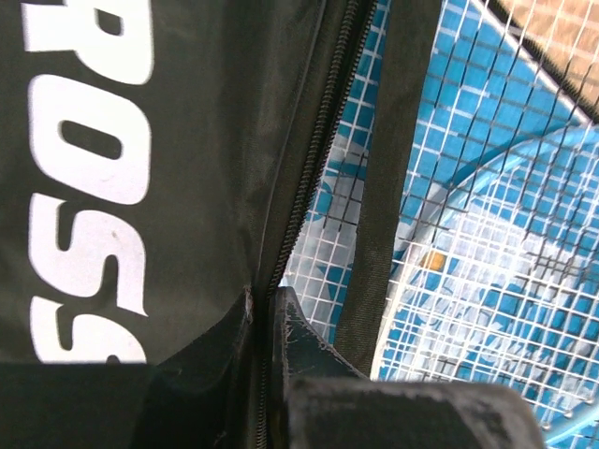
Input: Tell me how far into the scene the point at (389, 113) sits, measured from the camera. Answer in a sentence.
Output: The distance between the camera and the point at (389, 113) comes out to 162 mm.
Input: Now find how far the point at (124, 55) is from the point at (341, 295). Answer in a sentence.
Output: A string stretched from the point at (341, 295) to the point at (124, 55) would measure 137 mm.
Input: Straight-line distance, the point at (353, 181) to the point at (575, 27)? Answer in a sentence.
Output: The 3D distance between the point at (353, 181) and the point at (575, 27) comes to 113 mm.
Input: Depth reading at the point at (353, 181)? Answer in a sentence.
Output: In this image, the depth of the point at (353, 181) is roughly 179 mm.
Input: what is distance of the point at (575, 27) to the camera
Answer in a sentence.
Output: The camera is separated from the point at (575, 27) by 171 mm.
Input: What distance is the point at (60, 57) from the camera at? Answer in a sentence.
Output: The range from the camera to the point at (60, 57) is 161 mm.
